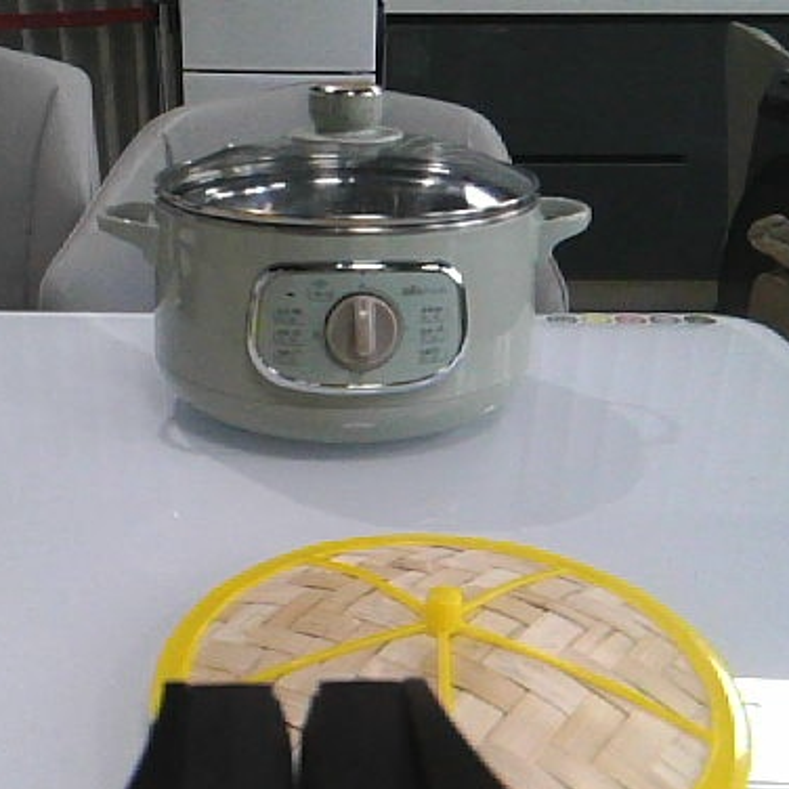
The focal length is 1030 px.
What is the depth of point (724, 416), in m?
0.675
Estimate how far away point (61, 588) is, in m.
0.484
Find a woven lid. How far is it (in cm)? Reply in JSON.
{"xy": [596, 704], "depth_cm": 35.7}
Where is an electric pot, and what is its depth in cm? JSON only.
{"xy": [345, 263], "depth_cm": 55.0}
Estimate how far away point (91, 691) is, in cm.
41.4
